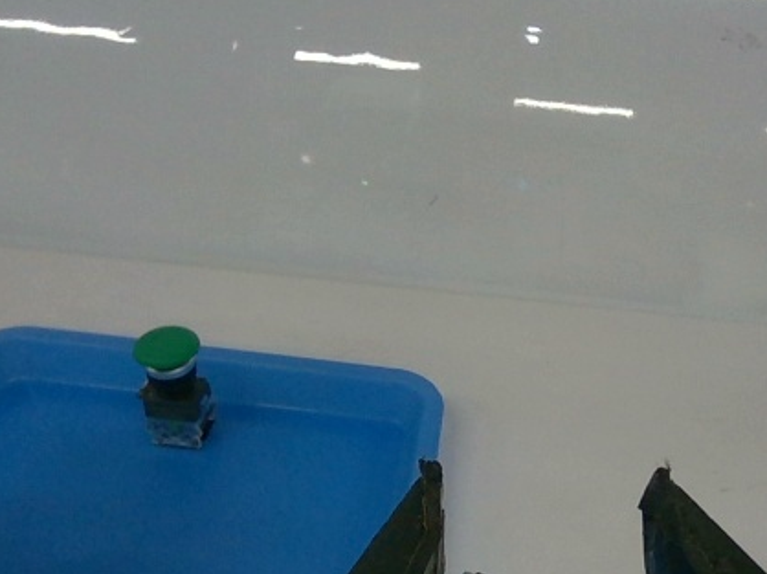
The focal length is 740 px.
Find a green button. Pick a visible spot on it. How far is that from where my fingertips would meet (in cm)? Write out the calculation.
Where the fingertips would meet: at (540, 506), depth: about 10.1 cm
Green button: at (162, 349), depth: about 43.7 cm
Forward = object depth - fingertip depth = 43.7 - 10.1 = 33.6 cm
Right of the fingertips: about -19.4 cm
Down from the fingertips: about -1.7 cm
Distance = sqrt(forward^2 + right^2 + down^2) = sqrt(33.6^2 + (-19.4)^2 + (-1.7)^2) = 38.8 cm
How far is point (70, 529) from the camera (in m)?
0.421
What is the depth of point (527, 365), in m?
0.586
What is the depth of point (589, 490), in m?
0.487
